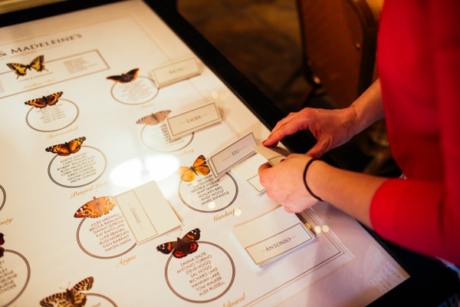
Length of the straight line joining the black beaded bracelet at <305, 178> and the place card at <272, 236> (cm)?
9.9
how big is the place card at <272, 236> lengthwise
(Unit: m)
0.100
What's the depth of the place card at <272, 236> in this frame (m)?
0.673
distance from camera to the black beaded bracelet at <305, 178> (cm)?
64.2
